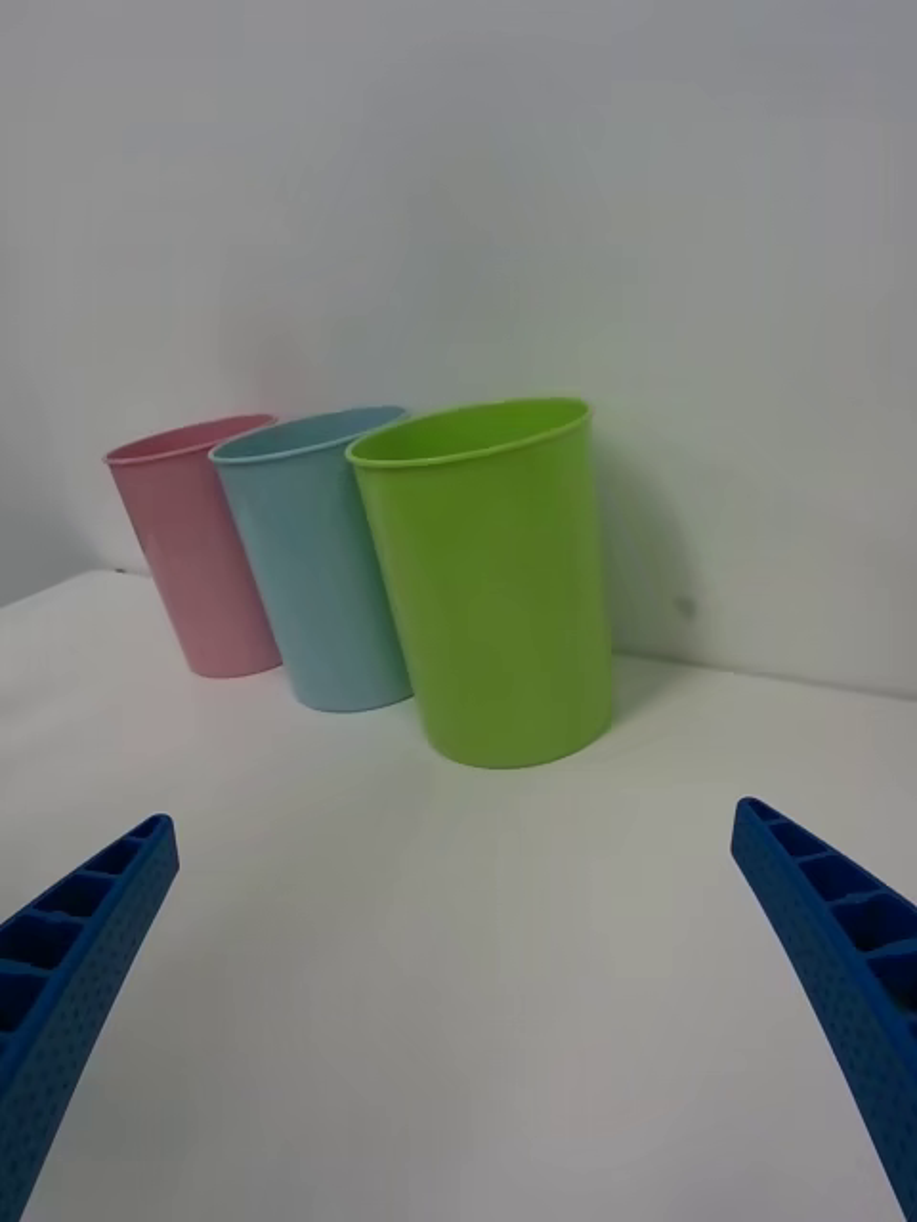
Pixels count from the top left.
Input: Set the gripper width for the lime-green bin located at 488,548: how wide is it (millimetres)? Use a full sentence.
Output: The width across the lime-green bin located at 488,548 works out to 141 mm.
Input: Along whichever side is longest, how long is the lime-green bin located at 488,548 (millimetres)? Use a full sentence.
Output: In the real world, the longest dimension of the lime-green bin located at 488,548 is about 264 mm.
Input: How far is it from the pink bin located at 180,510 over to the light blue bin located at 304,527 (millimetres)? Use a full sentence.
Output: The distance separating the pink bin located at 180,510 and the light blue bin located at 304,527 is roughly 161 mm.
Input: Let me know the depth of the light blue bin located at 304,527. In millimetres, please. Use a full sentence.
Output: The picture puts the light blue bin located at 304,527 at a depth of 562 mm.
Input: Out of the pink bin located at 180,510 and the lime-green bin located at 488,548, which one is the farther away? Use a full sentence.
Output: Of the two, the pink bin located at 180,510 and the lime-green bin located at 488,548, the farther is the pink bin.
